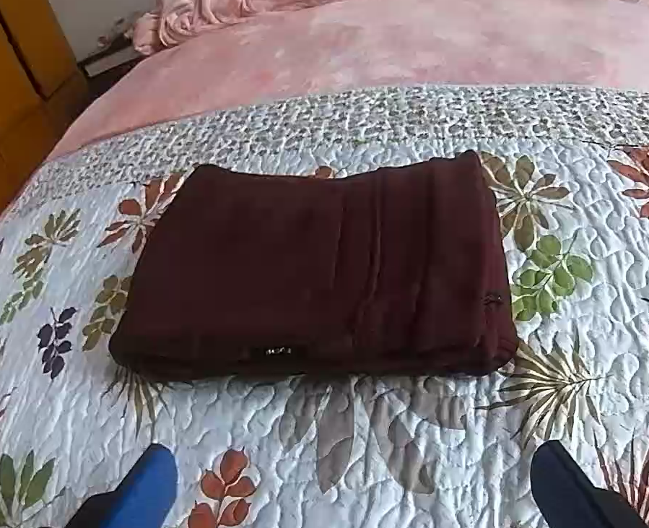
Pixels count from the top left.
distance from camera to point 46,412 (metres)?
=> 0.352 metres
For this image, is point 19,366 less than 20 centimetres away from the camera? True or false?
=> False
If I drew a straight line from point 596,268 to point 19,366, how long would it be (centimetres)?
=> 59.1 centimetres
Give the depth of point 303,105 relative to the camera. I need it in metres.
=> 0.622 metres
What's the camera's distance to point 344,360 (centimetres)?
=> 28.5 centimetres
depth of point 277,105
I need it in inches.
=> 25.4 inches
